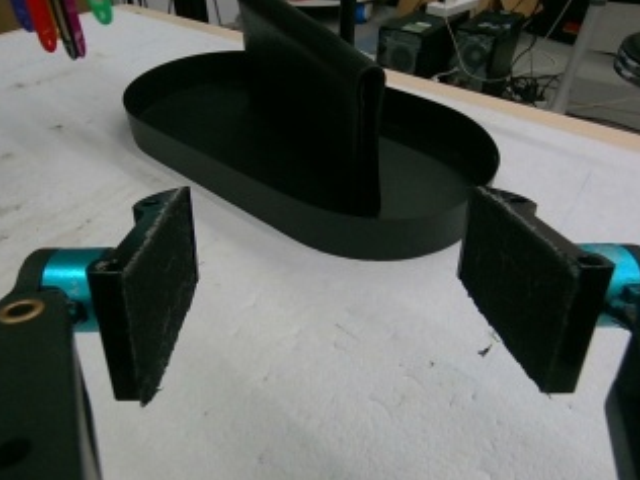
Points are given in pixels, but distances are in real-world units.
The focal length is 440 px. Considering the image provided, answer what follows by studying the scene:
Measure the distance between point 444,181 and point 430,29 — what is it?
1.433m

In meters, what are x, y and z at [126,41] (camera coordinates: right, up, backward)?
(-0.240, 0.246, -0.528)

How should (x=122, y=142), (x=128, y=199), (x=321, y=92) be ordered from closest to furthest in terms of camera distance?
1. (x=321, y=92)
2. (x=128, y=199)
3. (x=122, y=142)

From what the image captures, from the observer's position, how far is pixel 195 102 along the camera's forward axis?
393 mm

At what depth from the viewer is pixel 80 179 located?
30.0 centimetres

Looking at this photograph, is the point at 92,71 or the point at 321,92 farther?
the point at 92,71

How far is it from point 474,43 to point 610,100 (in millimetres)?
703

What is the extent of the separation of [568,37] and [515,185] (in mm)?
2441

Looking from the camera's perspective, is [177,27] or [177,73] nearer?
[177,73]

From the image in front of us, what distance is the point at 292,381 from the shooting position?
0.188m

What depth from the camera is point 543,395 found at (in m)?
0.186

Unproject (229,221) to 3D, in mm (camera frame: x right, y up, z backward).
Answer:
(-55, 11, -267)

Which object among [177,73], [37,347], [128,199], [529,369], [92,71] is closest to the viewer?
[37,347]

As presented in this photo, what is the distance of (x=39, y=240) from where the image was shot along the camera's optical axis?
9.91 inches

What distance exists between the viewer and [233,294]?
0.223 metres

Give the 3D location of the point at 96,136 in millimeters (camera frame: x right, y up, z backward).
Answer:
(-182, 84, -346)

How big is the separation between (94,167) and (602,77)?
7.654 ft

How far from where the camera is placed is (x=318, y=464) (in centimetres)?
16.2

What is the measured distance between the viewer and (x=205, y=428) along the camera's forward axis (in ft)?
0.560

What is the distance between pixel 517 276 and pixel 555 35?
2675 millimetres

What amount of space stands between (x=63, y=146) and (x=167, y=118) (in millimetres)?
85

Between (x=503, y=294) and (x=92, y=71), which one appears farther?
(x=92, y=71)

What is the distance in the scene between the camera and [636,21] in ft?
4.617
